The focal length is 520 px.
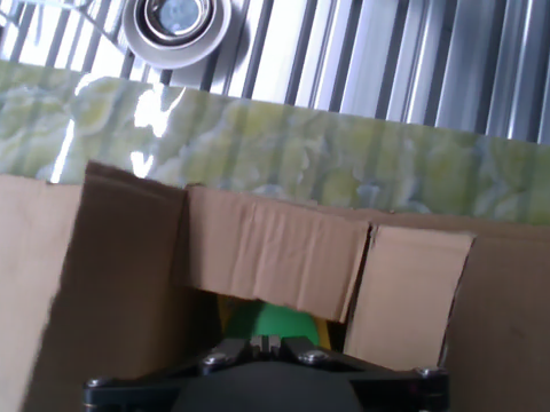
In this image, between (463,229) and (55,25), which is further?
(55,25)

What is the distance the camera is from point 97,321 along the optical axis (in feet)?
0.84

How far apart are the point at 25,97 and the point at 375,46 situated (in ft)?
1.05

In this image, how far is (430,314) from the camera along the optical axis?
0.780 feet

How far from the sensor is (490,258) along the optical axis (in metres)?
0.38

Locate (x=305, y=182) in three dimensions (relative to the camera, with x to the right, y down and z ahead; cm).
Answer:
(2.5, -1.9, 42.4)

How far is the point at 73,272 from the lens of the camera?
9.59 inches

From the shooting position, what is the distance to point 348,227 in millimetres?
274

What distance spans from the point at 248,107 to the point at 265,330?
212mm

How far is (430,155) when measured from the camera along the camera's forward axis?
41.3 centimetres

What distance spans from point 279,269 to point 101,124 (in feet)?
0.88

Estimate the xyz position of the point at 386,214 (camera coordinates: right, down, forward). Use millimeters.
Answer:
(87, 7, 404)

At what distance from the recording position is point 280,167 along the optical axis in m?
0.43

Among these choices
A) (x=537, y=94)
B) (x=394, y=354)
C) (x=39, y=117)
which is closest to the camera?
(x=394, y=354)

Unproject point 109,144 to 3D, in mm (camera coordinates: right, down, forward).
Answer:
(-146, -54, 458)

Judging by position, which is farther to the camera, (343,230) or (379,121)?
(379,121)

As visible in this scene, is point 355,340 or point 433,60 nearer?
point 355,340

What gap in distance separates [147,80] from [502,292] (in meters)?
0.34

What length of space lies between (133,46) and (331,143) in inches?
7.67

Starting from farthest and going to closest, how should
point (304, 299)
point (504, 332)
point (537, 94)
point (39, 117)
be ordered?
1. point (39, 117)
2. point (537, 94)
3. point (504, 332)
4. point (304, 299)

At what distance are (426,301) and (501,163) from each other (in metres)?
0.21

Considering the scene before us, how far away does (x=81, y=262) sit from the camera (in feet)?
0.81

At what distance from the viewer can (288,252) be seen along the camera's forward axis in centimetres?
27.6
